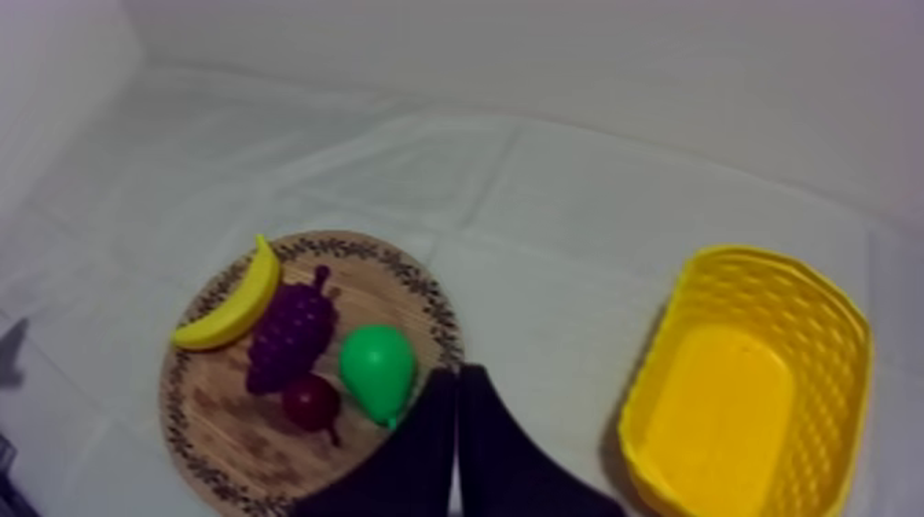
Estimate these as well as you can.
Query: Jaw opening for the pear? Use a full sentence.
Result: The true width of the pear is 6.1 cm.
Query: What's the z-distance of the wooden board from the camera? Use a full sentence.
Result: The distance between the camera and the wooden board comes out to 44.6 cm.
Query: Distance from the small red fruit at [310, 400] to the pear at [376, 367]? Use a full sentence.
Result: The distance from the pear to the small red fruit is 6.4 cm.
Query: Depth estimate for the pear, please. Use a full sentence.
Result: The pear has a depth from the camera of 41.3 cm.
